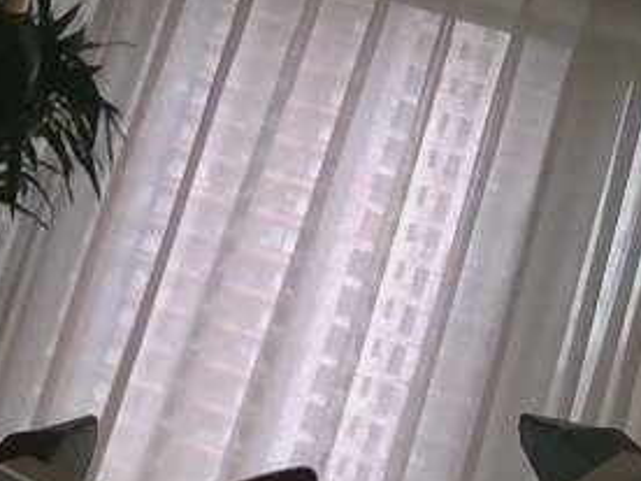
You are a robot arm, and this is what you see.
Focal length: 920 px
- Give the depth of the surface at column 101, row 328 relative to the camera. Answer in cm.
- 247.6 centimeters
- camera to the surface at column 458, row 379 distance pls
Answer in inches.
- 97.0 inches
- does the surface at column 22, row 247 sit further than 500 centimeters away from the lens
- No
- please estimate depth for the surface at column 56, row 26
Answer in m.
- 1.873 meters
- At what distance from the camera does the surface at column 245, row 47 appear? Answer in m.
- 2.586 meters
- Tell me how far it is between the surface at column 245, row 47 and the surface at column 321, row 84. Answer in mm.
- 245 millimeters
